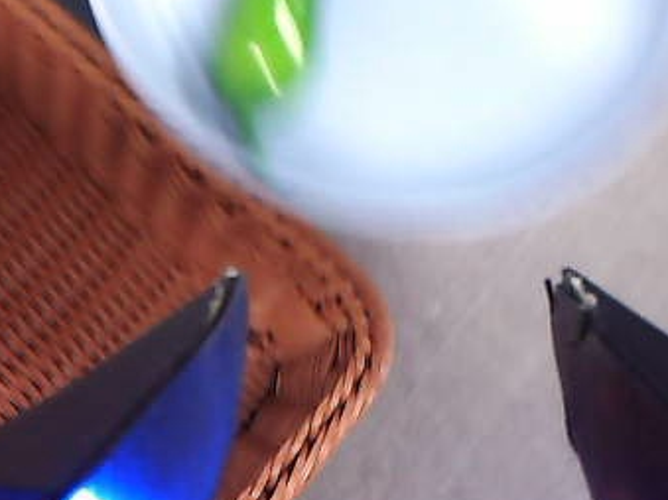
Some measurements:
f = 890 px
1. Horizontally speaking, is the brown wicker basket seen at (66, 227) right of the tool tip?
no
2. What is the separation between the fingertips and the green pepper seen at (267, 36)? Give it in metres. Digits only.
0.137
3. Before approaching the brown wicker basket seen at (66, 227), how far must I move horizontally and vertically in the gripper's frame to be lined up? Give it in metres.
left: 0.140; down: 0.100
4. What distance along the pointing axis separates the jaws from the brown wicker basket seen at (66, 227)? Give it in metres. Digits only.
0.227
